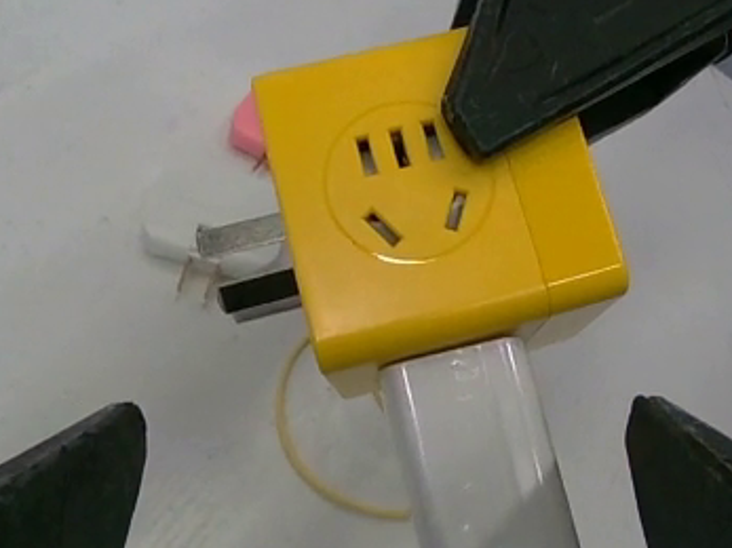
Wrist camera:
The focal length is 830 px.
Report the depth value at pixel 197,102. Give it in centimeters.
Pixel 197,102 sits about 46.2 cm away.
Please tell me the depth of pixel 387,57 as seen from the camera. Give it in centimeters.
It's roughly 15.7 cm from the lens.
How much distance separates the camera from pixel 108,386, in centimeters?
The camera is 34.9 cm from pixel 108,386.
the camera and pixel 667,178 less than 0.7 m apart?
Yes
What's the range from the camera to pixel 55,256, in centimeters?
About 38.0 cm.
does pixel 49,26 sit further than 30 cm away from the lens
Yes
